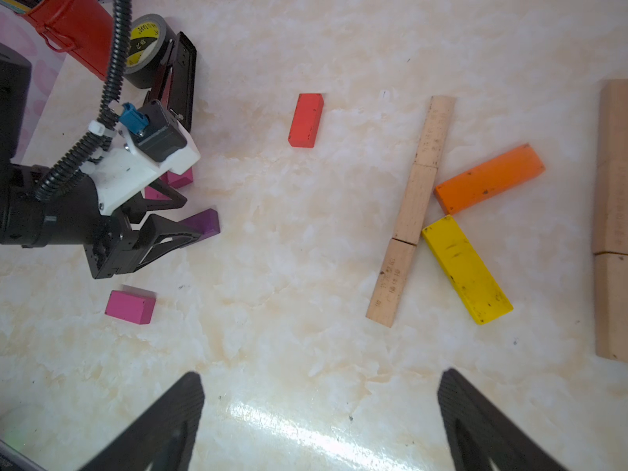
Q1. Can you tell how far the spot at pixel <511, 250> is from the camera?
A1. 24.1 cm

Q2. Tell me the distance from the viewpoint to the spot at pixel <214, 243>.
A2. 33.2 cm

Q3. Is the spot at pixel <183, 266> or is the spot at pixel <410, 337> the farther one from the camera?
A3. the spot at pixel <183, 266>

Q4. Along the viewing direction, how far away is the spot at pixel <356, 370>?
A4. 25.3 cm

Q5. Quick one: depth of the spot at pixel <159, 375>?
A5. 31.1 cm

